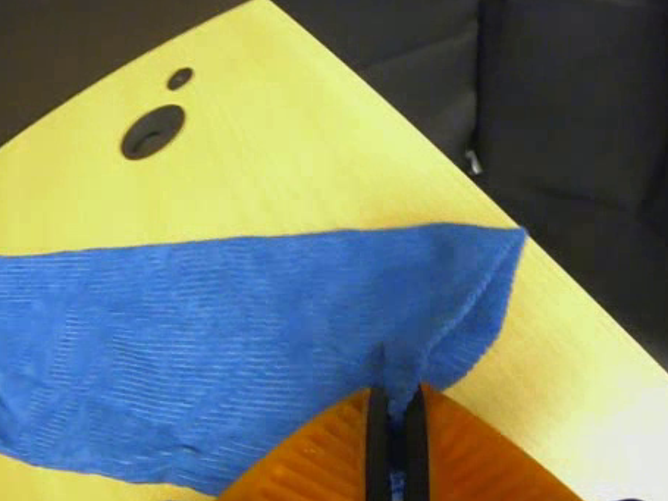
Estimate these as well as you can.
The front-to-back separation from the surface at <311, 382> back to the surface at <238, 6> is 21.5 cm.
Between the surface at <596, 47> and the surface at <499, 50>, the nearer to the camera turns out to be the surface at <596, 47>.
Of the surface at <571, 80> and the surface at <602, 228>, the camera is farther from the surface at <602, 228>.
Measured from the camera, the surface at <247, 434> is 17.1 cm away.
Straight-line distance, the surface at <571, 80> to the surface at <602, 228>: 23.0 cm.
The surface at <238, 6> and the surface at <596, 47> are 38.1 cm apart.
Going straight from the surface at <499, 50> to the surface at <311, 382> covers 50.7 cm.
